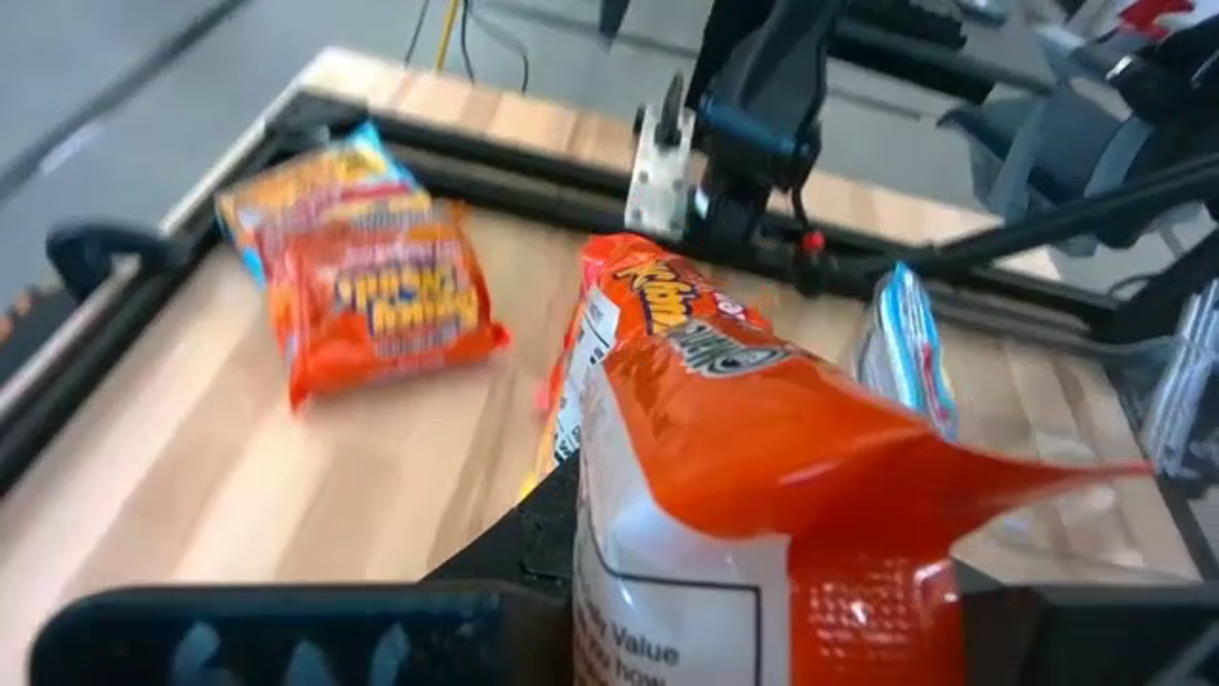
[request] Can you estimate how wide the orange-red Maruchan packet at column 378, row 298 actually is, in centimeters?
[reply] It's about 12.9cm across.
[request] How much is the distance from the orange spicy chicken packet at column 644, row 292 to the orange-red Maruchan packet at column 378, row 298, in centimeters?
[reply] Around 30.7cm, point to point.
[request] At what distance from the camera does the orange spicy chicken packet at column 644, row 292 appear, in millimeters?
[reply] Roughly 117mm.
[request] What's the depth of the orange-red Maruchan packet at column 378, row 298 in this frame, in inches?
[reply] The camera is 15.0in from the orange-red Maruchan packet at column 378, row 298.
